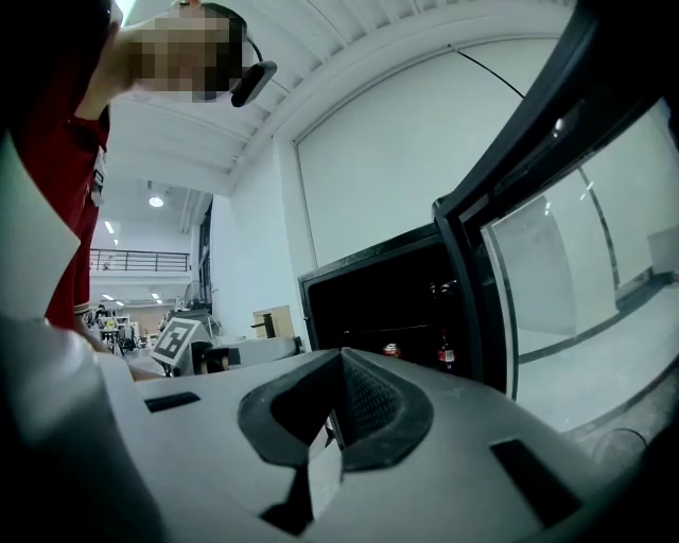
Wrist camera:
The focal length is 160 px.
Query: Which one is closer up, point [261, 310] or point [471, 198]?
Result: point [471, 198]
Query: Is point [309, 245] or point [225, 268] the nearer one?
Result: point [309, 245]
Query: Compare point [376, 124] with point [228, 304]: which one is closer to the camera?
Result: point [376, 124]
Query: what is distance of point [221, 325] to the camera
In m, please. Leave out the unit.
Result: 2.11
Query: Can you estimate how far point [221, 325] is from point [261, 310] (m)? Leave out the unit.
Result: 1.53
